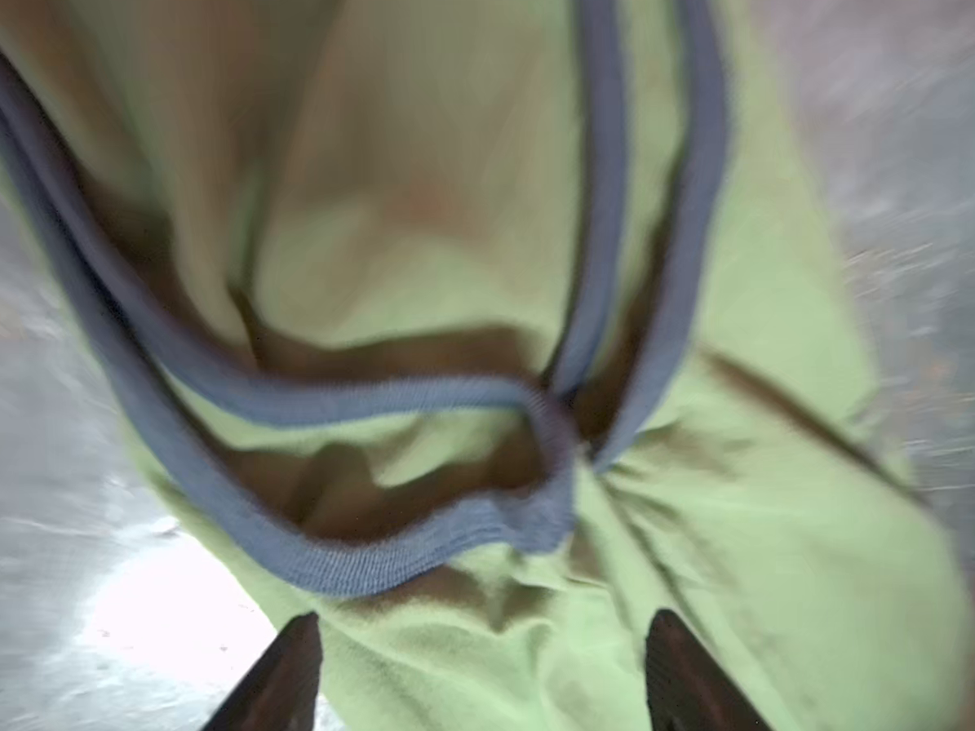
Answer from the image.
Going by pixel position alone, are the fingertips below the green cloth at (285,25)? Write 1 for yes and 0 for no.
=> 1
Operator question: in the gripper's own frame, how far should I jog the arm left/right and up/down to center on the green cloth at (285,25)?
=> left by 51 mm; up by 90 mm
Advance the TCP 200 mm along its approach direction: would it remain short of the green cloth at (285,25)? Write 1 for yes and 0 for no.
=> 0
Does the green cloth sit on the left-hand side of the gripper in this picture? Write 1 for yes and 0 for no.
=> 1
